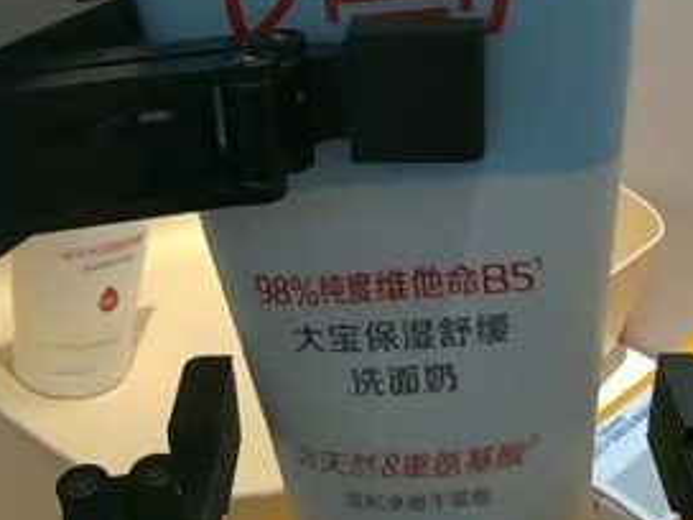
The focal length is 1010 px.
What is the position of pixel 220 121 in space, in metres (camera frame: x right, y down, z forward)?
(-0.017, -0.019, 0.135)

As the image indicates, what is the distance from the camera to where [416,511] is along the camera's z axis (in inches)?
6.83

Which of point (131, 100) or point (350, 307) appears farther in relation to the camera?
point (350, 307)

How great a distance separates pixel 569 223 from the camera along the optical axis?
13.9 centimetres

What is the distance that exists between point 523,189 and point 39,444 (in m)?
0.18

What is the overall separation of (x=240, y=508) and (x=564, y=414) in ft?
0.43

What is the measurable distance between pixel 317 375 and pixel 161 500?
3.0 centimetres

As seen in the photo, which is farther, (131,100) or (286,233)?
(286,233)

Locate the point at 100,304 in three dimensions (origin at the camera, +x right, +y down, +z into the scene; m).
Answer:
(-0.097, 0.017, 0.401)

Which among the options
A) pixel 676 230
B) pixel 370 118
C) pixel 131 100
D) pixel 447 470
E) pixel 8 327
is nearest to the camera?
pixel 131 100

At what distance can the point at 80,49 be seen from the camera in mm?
127

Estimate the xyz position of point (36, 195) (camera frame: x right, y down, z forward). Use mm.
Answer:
(-37, -8, 119)

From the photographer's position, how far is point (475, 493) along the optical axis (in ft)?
0.54

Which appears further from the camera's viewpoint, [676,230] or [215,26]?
[676,230]

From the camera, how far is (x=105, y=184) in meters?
0.12

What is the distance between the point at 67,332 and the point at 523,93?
12.19 inches

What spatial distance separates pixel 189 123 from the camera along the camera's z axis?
13.1 cm

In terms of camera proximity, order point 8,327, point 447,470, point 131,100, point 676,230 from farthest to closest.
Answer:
point 676,230 → point 8,327 → point 447,470 → point 131,100

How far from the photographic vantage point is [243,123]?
135 millimetres

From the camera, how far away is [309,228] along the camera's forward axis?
152 mm

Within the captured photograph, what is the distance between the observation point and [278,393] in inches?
6.62

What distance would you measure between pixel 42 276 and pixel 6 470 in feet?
0.37
